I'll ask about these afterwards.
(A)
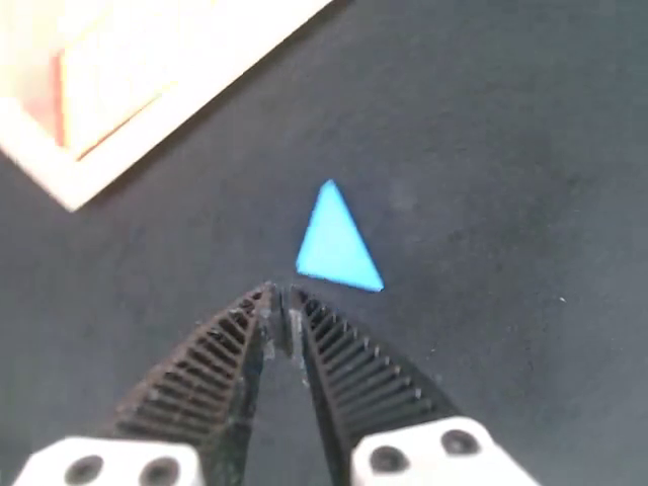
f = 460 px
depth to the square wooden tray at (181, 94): 15.0 centimeters
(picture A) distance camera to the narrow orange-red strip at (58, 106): 14.6 centimeters
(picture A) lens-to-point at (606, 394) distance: 22.6 centimeters
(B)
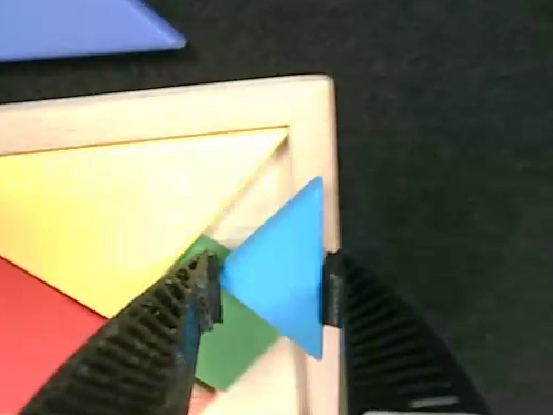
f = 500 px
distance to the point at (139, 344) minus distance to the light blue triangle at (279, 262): -3.2 centimeters
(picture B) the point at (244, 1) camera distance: 11.9 centimeters
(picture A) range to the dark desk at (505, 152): 17.3 centimeters
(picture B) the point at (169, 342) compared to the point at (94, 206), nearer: the point at (169, 342)
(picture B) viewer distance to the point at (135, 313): 10.7 centimeters
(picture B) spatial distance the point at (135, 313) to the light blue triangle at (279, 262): 3.9 centimeters
